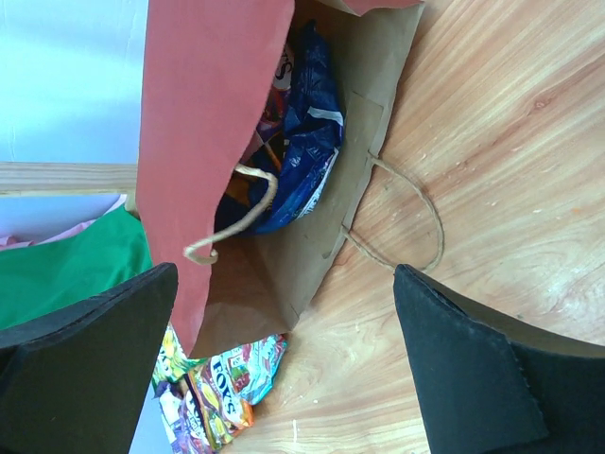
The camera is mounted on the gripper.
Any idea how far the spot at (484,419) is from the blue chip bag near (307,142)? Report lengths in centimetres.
Looks like 27 centimetres.
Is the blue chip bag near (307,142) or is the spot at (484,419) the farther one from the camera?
The blue chip bag near (307,142) is further.
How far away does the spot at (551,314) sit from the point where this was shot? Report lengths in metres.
Its depth is about 0.22 metres.
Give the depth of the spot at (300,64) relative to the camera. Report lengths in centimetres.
The camera is 31 centimetres from the spot at (300,64).
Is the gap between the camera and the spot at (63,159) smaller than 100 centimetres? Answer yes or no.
yes
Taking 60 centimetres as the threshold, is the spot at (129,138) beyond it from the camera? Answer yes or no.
yes
